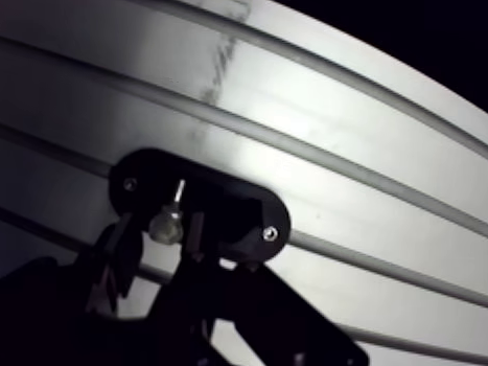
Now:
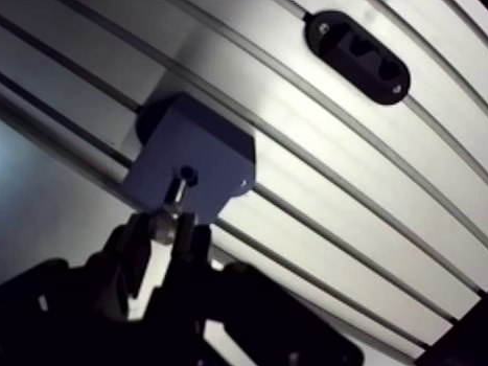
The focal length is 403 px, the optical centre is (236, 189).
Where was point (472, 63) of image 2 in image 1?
[384, 145]
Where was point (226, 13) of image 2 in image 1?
[9, 197]
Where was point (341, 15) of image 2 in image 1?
[148, 154]
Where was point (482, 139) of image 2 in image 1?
[428, 246]
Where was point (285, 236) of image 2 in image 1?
out of view
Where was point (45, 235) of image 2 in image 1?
out of view
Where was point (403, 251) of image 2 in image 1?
out of view
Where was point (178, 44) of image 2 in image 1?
out of view
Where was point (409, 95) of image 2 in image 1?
[295, 231]
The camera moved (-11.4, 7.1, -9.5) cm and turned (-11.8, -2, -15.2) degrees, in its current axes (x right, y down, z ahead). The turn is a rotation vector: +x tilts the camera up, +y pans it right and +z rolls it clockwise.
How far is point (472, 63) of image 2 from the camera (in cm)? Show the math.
In image 1: (384, 145)
Lens distortion: too large to triangulate
Depth ≈ 31.3 cm
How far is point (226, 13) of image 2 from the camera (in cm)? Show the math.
In image 1: (9, 197)
Lens distortion: too large to triangulate
Depth ≈ 31.0 cm
